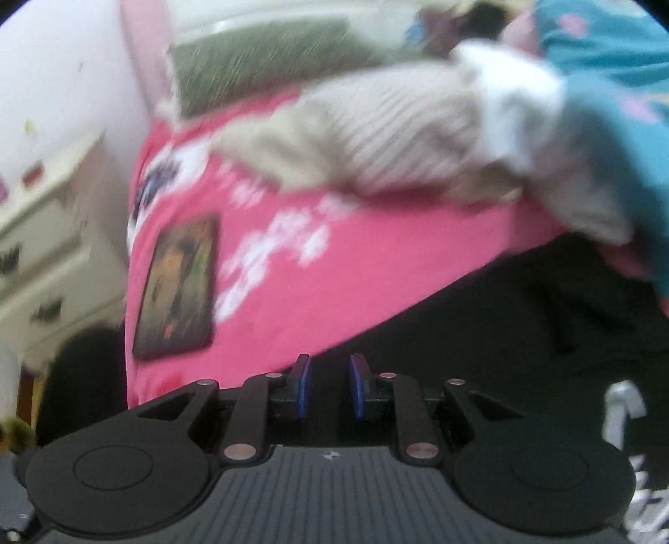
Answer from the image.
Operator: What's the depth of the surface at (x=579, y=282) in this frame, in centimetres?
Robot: 17.7 cm
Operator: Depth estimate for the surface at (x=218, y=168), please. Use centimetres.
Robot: 34.8 cm
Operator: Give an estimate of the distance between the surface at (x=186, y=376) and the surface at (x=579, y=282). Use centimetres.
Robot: 28.2 cm
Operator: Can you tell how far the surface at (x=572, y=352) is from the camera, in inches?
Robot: 6.3 in
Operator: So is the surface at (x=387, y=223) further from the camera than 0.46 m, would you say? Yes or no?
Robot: No
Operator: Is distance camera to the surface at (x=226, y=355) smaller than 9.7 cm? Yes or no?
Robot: No
